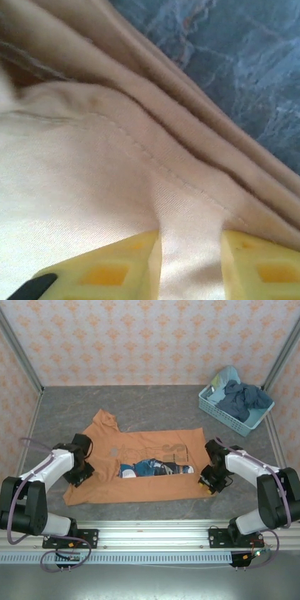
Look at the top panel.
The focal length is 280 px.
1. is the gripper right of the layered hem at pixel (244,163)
no
